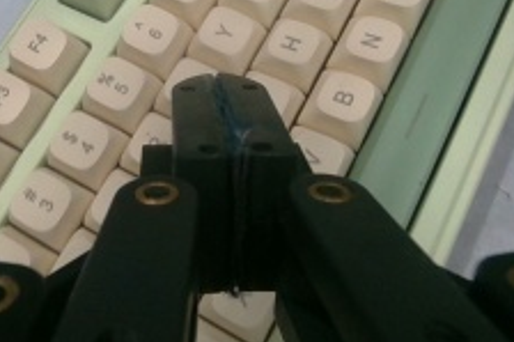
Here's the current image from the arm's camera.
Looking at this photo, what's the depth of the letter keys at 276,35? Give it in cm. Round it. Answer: 14
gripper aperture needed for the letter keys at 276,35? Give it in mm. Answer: 16
